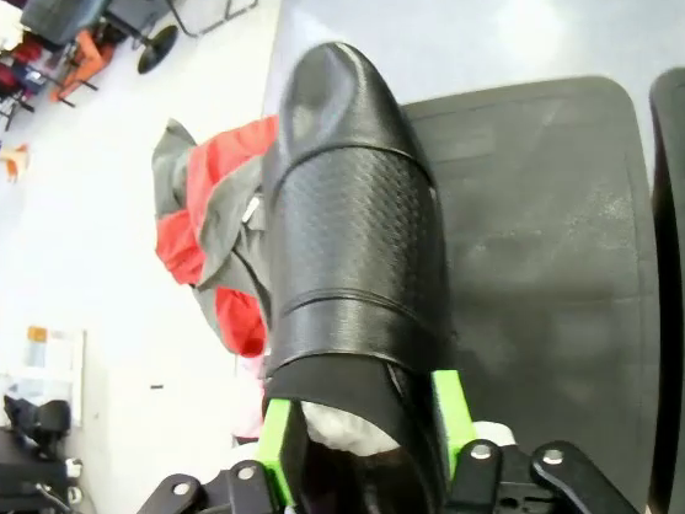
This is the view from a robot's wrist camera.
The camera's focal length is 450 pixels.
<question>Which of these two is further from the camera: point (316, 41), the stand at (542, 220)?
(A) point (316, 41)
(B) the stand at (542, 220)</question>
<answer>(A) point (316, 41)</answer>
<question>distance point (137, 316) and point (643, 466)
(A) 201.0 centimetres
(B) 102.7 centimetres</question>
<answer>(A) 201.0 centimetres</answer>
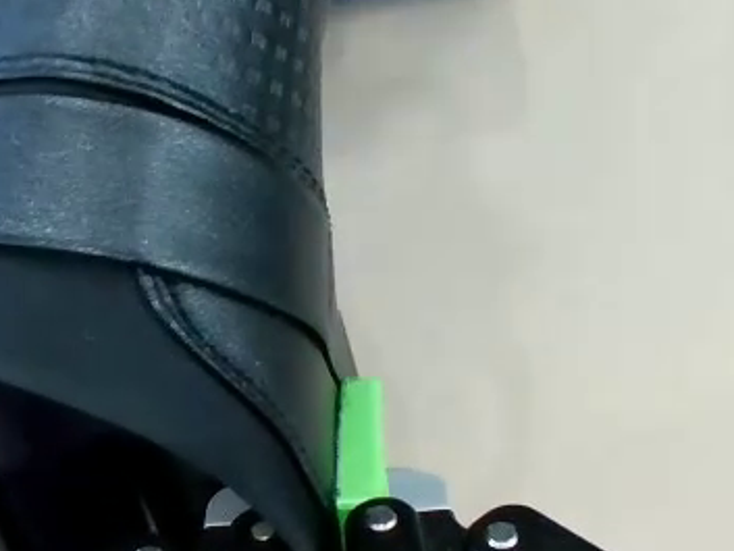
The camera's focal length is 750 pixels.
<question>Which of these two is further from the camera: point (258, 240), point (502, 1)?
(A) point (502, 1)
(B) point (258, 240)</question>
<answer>(A) point (502, 1)</answer>
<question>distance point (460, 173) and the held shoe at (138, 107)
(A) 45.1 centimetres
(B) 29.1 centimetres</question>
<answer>(B) 29.1 centimetres</answer>
